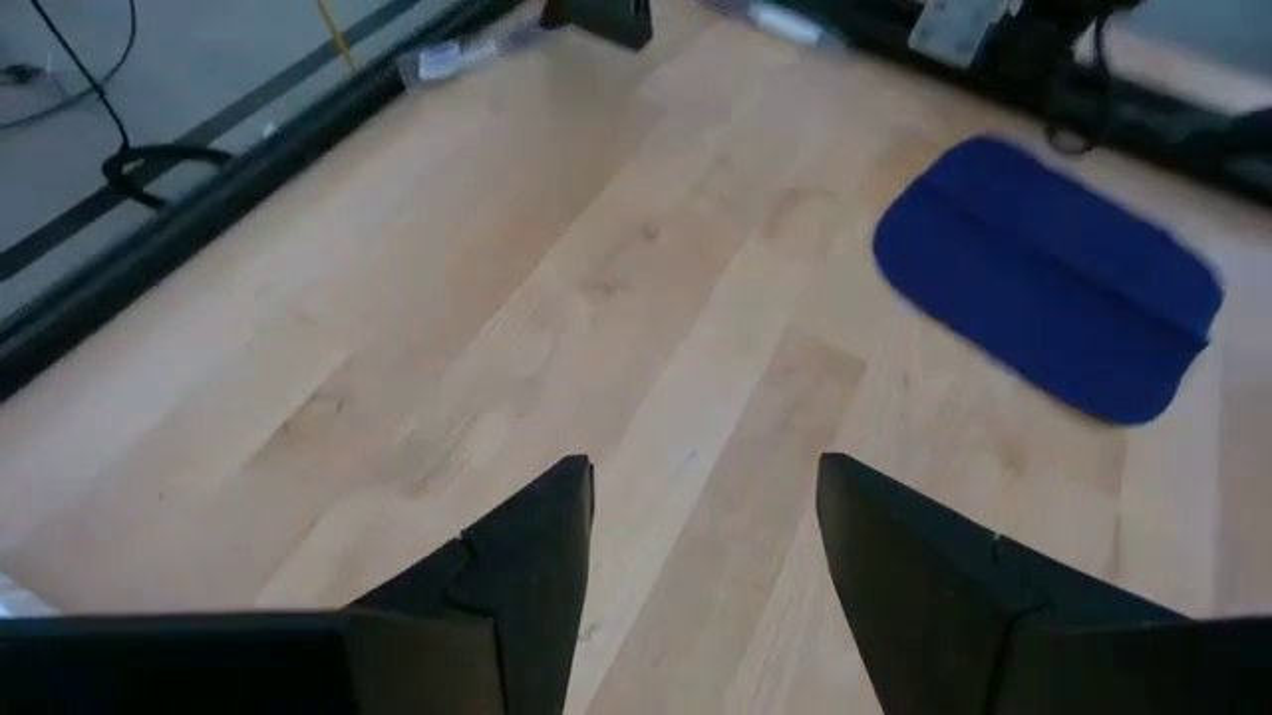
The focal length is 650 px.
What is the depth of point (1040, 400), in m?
0.352
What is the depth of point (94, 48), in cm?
168.1
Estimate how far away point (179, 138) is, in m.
1.547
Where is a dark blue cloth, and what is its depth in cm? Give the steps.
Pixel: (1050, 277)
Opposite edges: (904, 191), (1190, 362)
Apparent size = sqrt((1190 - 904)**2 + (362 - 191)**2) = 333 px
Real size ~ 19.3 cm
Depth = focal length * real size / apparent size = 650 * 19.3 / 333 = 37.7 cm
